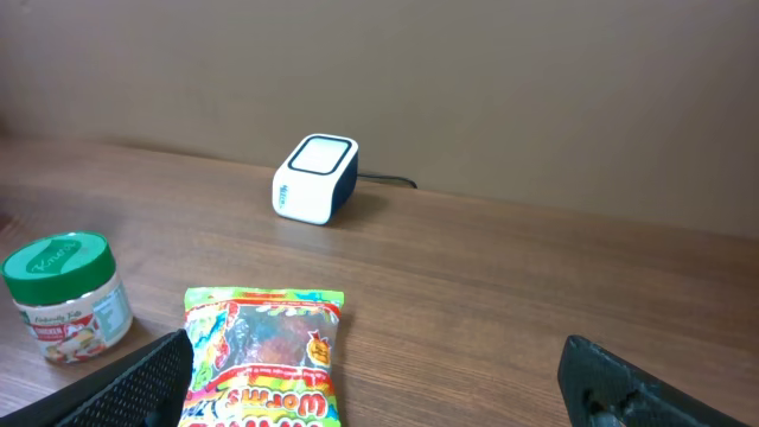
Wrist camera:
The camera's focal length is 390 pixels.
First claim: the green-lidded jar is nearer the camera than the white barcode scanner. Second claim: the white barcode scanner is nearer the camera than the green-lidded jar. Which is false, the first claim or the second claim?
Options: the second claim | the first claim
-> the second claim
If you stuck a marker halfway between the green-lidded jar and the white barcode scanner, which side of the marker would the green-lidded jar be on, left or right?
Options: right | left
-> left
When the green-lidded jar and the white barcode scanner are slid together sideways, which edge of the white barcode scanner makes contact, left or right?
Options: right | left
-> left
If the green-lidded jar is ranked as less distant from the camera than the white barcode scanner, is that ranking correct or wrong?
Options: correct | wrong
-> correct
